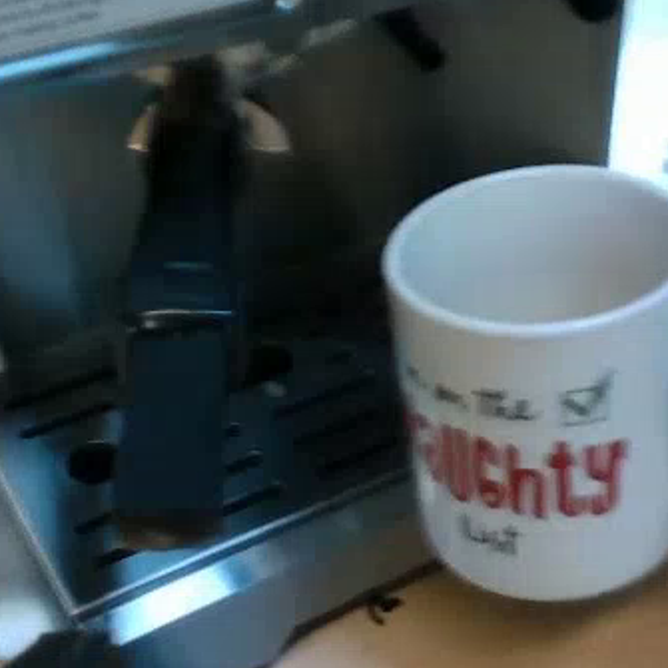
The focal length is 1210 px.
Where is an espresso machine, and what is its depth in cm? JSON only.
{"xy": [138, 320], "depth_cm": 24.8}
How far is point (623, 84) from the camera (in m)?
0.705
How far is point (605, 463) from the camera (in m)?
0.301
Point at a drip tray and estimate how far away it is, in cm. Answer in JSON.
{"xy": [316, 425], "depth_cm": 42.3}
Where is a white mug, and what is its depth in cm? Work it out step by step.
Location: (555, 503)
Opposite edges: (584, 165), (646, 571)
Apparent span = sqrt((646 - 584)^2 + (571 - 165)^2) = 411 px
Physical span ≈ 11.3 cm
Depth = focal length * physical span / apparent span = 1210 * 11.3 / 411 = 33.3 cm
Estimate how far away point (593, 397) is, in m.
0.287
